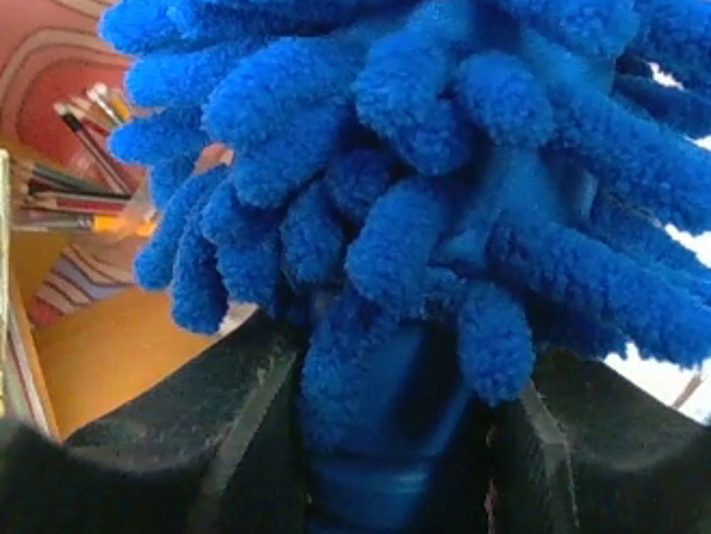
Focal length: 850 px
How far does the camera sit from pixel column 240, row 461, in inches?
roughly 2.7 in
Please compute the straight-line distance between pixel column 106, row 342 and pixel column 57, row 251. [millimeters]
roughly 81 mm
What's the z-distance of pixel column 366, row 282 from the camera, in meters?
roughly 0.091 m
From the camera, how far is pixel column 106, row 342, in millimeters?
roughly 599 mm
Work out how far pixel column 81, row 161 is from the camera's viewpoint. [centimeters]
roughly 52.1 cm
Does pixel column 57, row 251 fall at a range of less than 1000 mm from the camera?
yes
